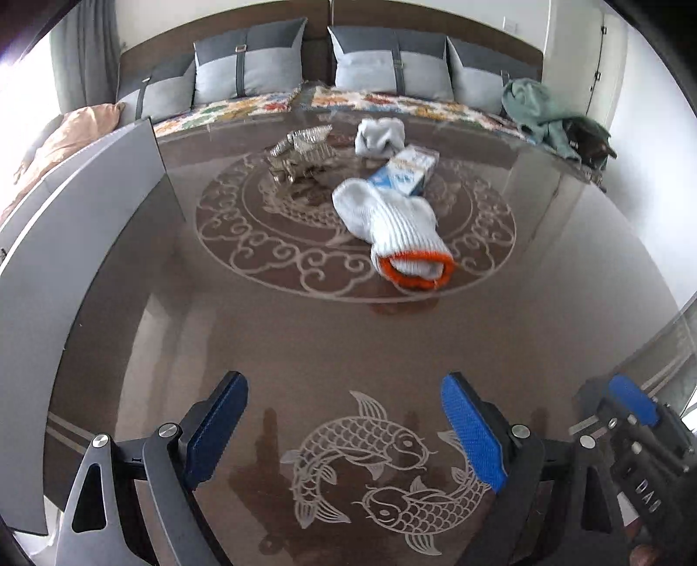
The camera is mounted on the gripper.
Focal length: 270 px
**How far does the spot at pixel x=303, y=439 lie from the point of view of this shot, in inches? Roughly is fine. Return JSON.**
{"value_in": 5}

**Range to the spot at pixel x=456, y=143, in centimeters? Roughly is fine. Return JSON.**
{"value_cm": 38}

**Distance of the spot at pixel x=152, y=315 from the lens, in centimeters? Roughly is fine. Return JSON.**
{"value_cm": 17}

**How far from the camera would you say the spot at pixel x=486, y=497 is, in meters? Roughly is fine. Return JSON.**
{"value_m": 0.10}

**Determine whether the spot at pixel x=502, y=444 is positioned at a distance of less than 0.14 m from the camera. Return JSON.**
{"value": true}

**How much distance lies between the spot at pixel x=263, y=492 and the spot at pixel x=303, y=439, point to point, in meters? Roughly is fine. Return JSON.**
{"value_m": 0.04}

